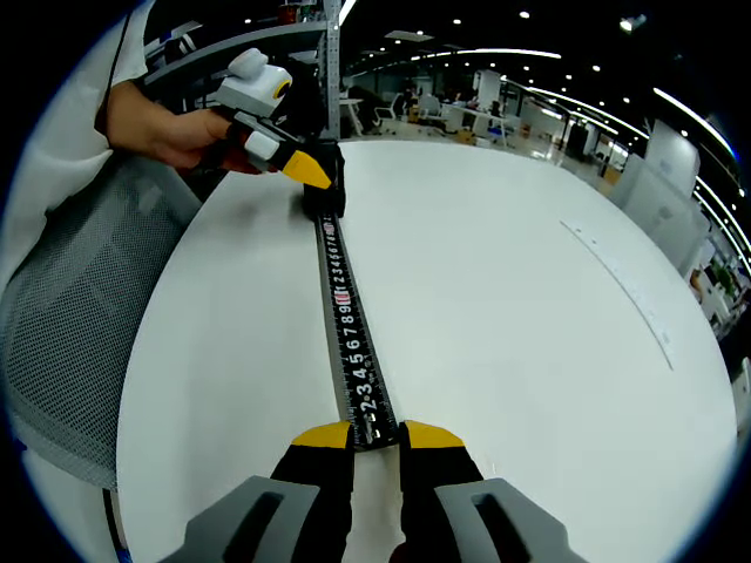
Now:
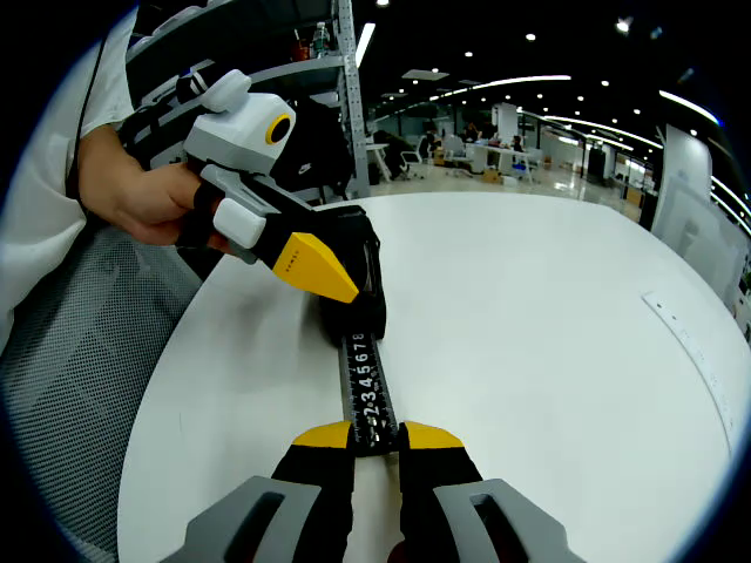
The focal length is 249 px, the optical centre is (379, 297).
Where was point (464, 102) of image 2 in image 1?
[446, 65]
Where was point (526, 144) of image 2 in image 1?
[505, 111]
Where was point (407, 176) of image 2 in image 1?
[379, 131]
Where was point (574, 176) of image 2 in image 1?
[552, 147]
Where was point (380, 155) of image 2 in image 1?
[354, 110]
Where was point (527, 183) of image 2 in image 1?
[501, 147]
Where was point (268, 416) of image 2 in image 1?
[264, 260]
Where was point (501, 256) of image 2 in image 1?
[437, 182]
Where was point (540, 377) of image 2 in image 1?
[449, 243]
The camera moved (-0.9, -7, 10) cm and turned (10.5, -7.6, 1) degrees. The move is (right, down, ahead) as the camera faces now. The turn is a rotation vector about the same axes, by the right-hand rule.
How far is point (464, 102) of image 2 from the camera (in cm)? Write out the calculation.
In image 1: (446, 65)
Lens distortion: too large to triangulate
Depth by eye ~ 415.7 cm
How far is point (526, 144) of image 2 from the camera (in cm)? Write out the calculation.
In image 1: (505, 111)
Lens distortion: too large to triangulate
Depth by eye ~ 381.9 cm
